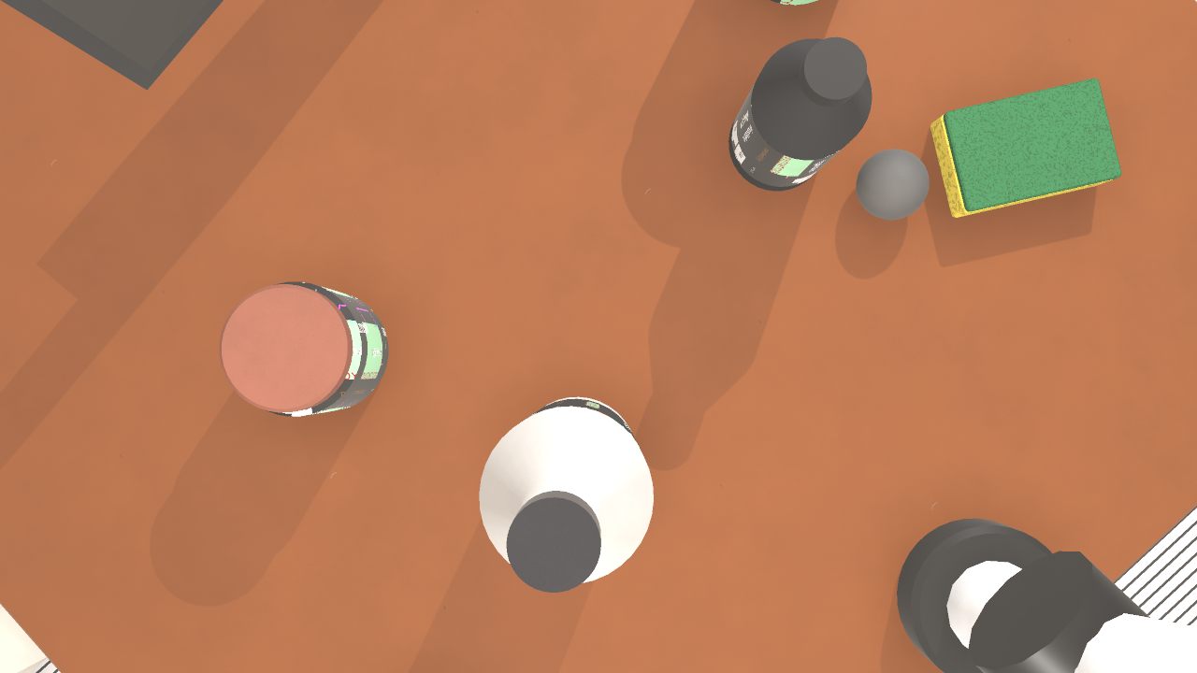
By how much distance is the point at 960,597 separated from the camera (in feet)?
1.816

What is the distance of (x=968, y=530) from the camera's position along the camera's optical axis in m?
0.574

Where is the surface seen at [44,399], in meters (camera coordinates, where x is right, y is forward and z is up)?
(-0.348, 0.609, -0.040)

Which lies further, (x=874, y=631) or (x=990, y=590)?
(x=874, y=631)

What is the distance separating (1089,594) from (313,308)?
1.316ft

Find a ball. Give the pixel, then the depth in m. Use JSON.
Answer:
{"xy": [892, 184], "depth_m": 0.571}

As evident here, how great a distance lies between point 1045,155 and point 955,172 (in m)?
0.053

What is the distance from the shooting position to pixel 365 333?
0.549m

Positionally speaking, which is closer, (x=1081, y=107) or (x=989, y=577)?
(x=989, y=577)

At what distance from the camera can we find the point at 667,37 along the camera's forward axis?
61.6 cm

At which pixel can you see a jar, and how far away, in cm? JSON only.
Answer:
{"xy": [303, 350], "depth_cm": 51.6}

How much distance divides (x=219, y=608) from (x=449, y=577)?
145mm

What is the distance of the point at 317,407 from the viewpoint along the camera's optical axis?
53.2 cm

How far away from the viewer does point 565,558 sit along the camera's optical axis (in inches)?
12.06

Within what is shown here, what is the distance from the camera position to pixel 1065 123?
584mm

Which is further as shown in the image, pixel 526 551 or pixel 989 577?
pixel 989 577

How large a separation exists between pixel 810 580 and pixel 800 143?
0.274 metres

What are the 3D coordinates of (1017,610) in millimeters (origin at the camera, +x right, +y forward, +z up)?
(202, 465, -132)

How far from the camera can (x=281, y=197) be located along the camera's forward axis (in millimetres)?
613
